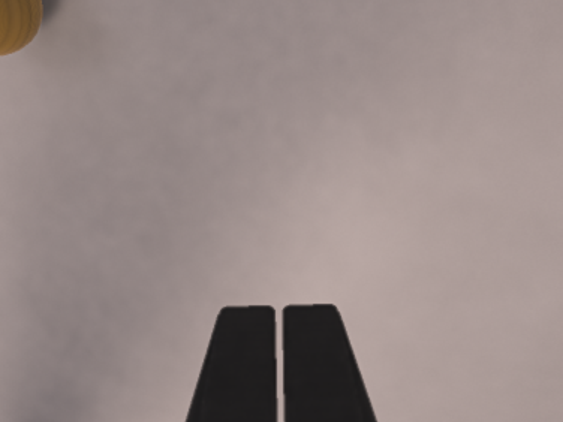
Input: the surface at (x=169, y=346) further than 70 centimetres from cam
Write 1 for yes and 0 for no.
Output: 0
Input: what is distance of the surface at (x=232, y=243) to the camera
Use a full sentence.
Output: In this image, the depth of the surface at (x=232, y=243) is roughly 26 centimetres.
Input: Judging by depth only, is the surface at (x=204, y=29) nearer to the viewer than the surface at (x=300, y=294)? Write 1 for yes and 0 for no.
Output: 1
